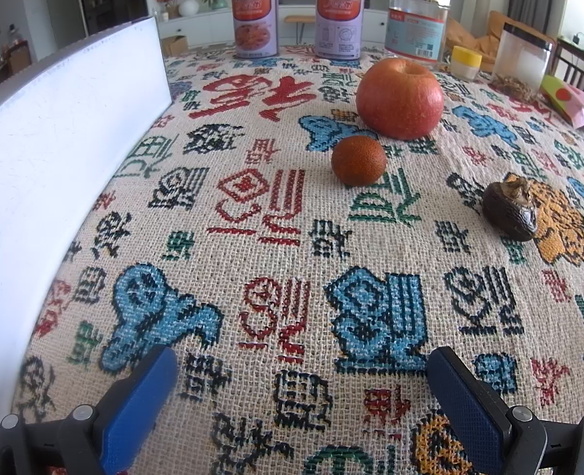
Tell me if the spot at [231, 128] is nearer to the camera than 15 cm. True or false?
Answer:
false
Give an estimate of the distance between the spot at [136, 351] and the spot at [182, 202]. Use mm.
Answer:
approximately 92 mm
